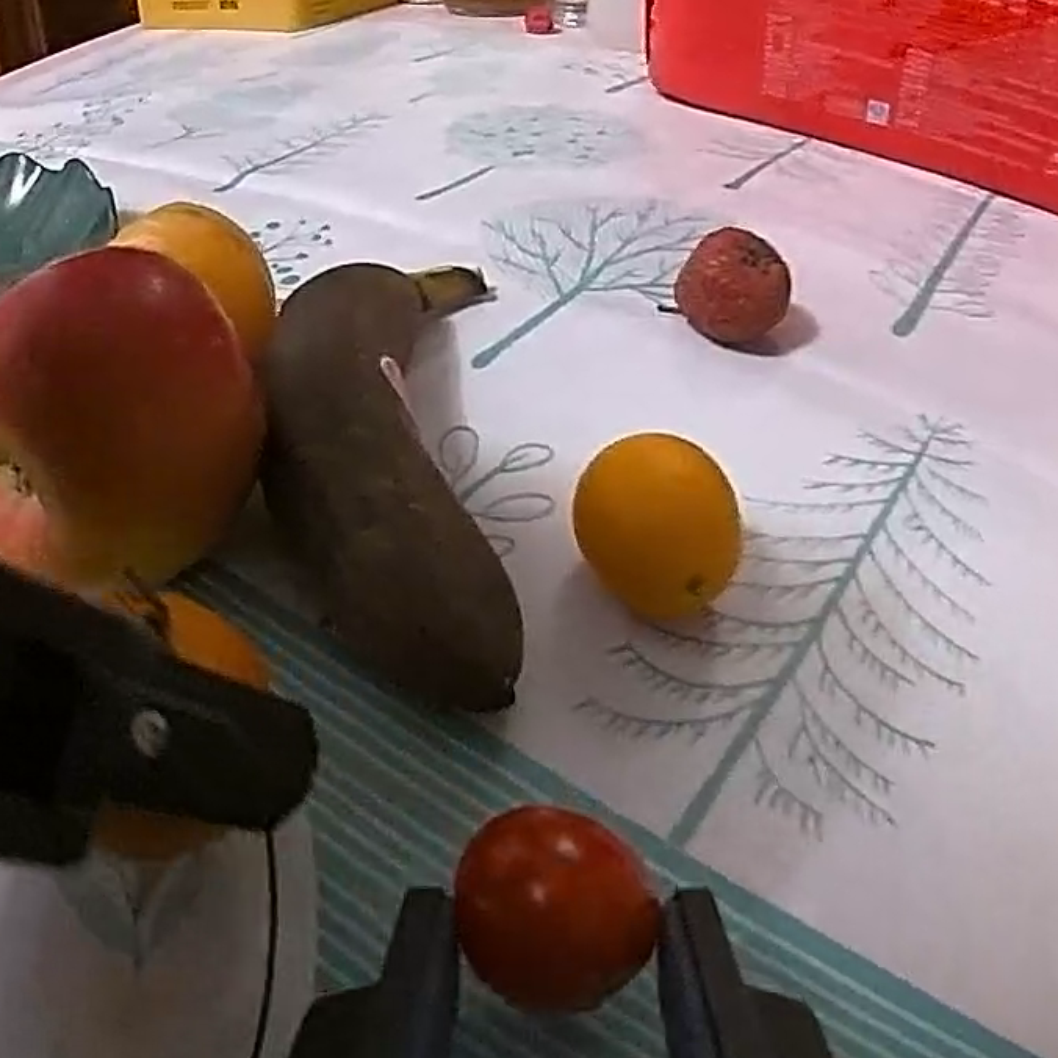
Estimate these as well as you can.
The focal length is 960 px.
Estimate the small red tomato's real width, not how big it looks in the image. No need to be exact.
3 cm
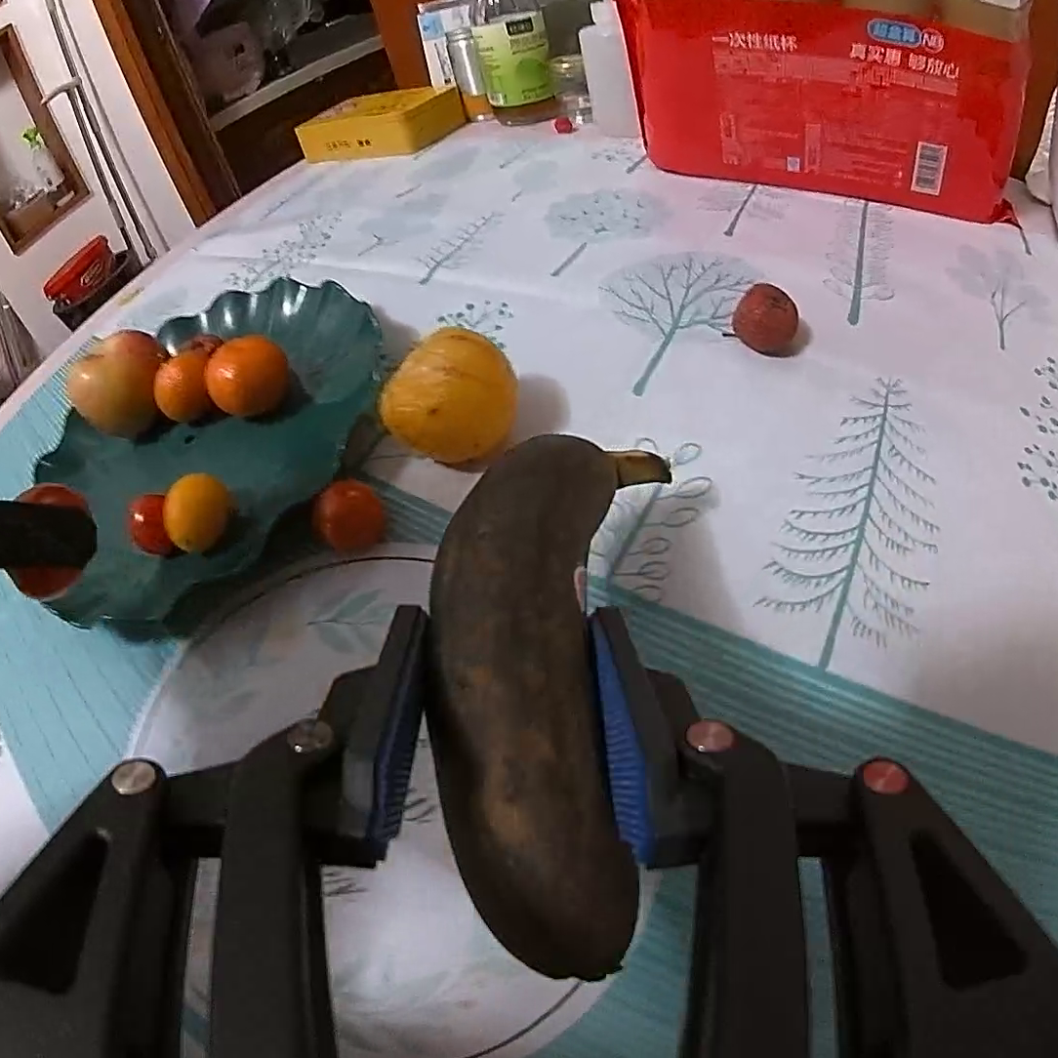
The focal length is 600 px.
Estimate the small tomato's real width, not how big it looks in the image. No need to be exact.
3 cm
